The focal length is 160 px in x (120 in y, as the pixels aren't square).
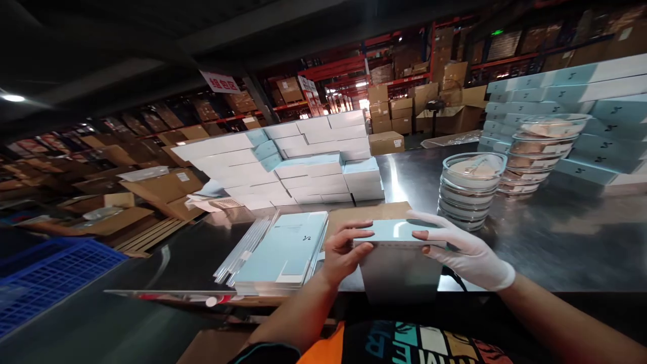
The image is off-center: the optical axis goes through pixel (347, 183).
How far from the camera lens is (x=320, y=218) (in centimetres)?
59.8

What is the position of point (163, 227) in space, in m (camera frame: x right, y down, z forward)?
(-2.405, 0.770, 2.094)

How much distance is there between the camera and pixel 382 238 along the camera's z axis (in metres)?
0.256

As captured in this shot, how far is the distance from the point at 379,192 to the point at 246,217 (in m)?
0.859

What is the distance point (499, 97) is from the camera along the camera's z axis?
862mm

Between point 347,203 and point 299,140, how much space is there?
0.450 metres

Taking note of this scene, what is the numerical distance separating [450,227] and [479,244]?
0.041 m

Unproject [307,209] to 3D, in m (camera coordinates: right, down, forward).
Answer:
(-0.208, 0.177, 0.831)

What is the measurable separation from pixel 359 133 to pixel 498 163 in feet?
1.539

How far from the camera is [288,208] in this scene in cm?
82.7

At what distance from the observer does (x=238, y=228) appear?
1042 mm

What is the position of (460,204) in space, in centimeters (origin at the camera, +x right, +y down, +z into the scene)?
(31.7, 7.8, 44.8)

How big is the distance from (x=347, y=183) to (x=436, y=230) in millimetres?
458

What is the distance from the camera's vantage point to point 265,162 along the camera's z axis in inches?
25.39

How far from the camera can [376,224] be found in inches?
11.52

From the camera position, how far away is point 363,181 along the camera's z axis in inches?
25.13

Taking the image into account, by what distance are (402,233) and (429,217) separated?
5.9 centimetres

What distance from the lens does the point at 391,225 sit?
0.281 metres
